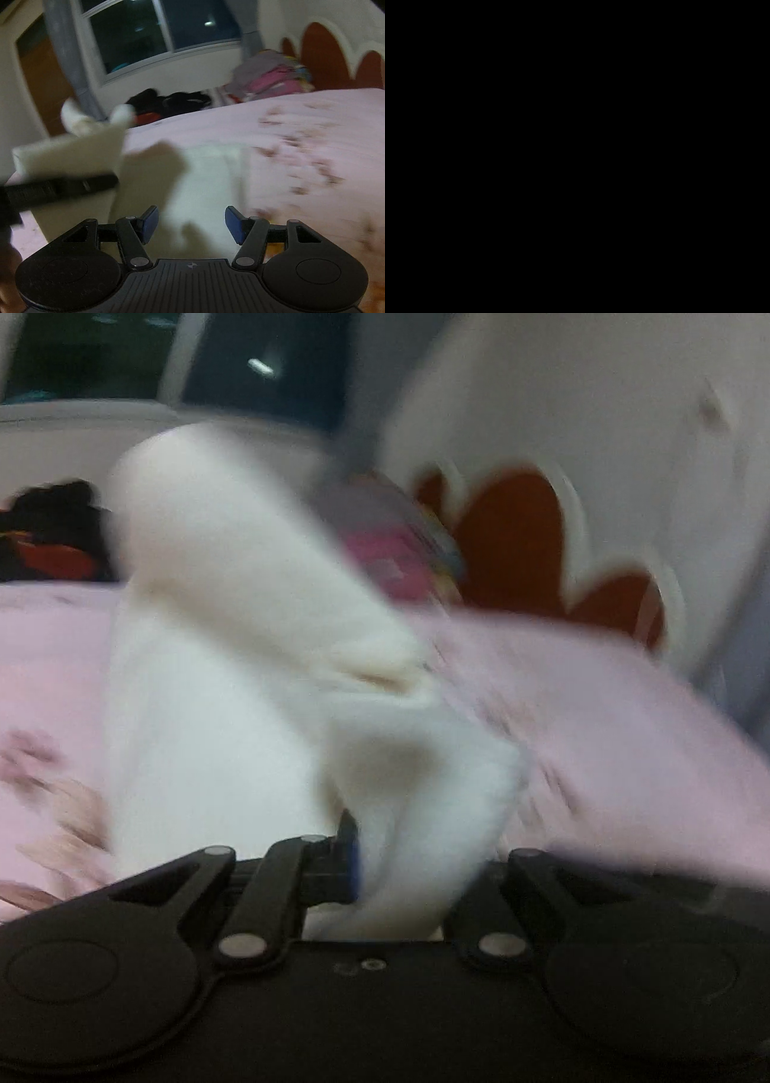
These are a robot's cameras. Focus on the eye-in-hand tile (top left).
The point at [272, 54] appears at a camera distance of 120.0 centimeters.
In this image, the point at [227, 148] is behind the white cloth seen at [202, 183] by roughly 5.5 centimeters.
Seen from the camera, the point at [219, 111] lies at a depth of 44.7 centimeters.
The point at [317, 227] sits 15.9 centimeters from the camera.
